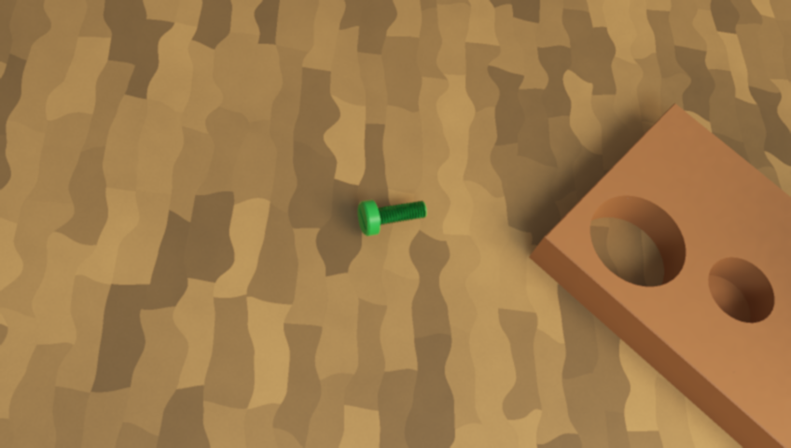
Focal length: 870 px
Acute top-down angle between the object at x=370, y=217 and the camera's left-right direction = 16°
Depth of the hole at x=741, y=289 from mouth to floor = 19 mm
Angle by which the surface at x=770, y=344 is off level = 0°
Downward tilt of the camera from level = 59°
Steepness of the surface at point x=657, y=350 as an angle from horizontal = 90°
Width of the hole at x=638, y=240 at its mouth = 45 mm
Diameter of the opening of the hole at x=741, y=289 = 31 mm
